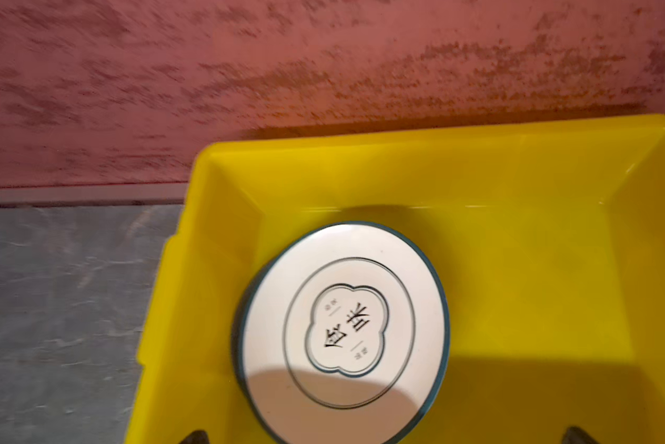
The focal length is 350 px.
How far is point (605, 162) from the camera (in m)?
0.28
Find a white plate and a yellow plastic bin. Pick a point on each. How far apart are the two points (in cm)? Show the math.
White plate: pixel (341, 357), depth ≈ 28.9 cm
Yellow plastic bin: pixel (607, 328), depth ≈ 29.0 cm
Difference across the image ≈ 22.0 cm
Depth difference = 29.0 − 28.9 = 0.1 cm
Distance = √(difference across the image² + depth difference²) = √(22.0² + 0.1²) = 22.0 cm
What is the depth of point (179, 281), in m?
0.26
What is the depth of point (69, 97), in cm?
31.2
